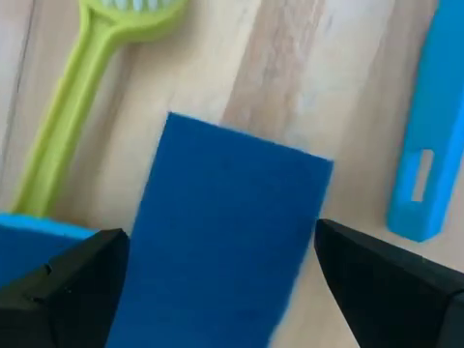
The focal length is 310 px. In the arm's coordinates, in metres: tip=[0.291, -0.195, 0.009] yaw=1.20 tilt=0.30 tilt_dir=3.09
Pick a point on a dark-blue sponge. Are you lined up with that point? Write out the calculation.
Dark-blue sponge: at (227, 232)
Where the gripper would land: (218, 232)
Offset right in the picture ≈ 0.002 m
Offset up in the picture ≈ 0.000 m
Picture right, in the arm's axes = (cos(yaw), sin(yaw)) = (cos(1.20), sin(1.20)) = (0.362, 0.932)
Picture up, in the arm's axes = (-sin(yaw), cos(yaw)) = (-0.932, 0.362)
Move = offset right × picture right + offset up × picture up = 0.002 × (0.362, 0.932) + 0.000 × (-0.932, 0.362) = (0.001, 0.002) m
Target = tip + move = (0.291, -0.195) + (0.001, 0.002) = (0.292, -0.193) m
Distance to move = √(0.001² + 0.002²) = 0.002 m
Lined up (within 0.02 m)? 0.002 < 0.02, so yes
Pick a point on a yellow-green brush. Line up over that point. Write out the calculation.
Yellow-green brush: at (72, 115)
Where the gripper would land: (218, 232)
Offset right in the picture ≈ -0.058 m
Offset up in the picture ≈ 0.043 m
Picture right, in the arm's axes = (cos(yaw), sin(yaw)) = (cos(1.20), sin(1.20)) = (0.362, 0.932)
Picture up, in the arm's axes = (-sin(yaw), cos(yaw)) = (-0.932, 0.362)
Move = offset right × picture right + offset up × picture up = -0.058 × (0.362, 0.932) + 0.043 × (-0.932, 0.362) = (-0.061, -0.038) m
Target = tip + move = (0.291, -0.195) + (-0.061, -0.038) = (0.230, -0.233) m
Distance to move = √((-0.061)² + (-0.038)²) = 0.072 m
Already lined up (within 0.02 m)? 0.072 ≥ 0.02, so no
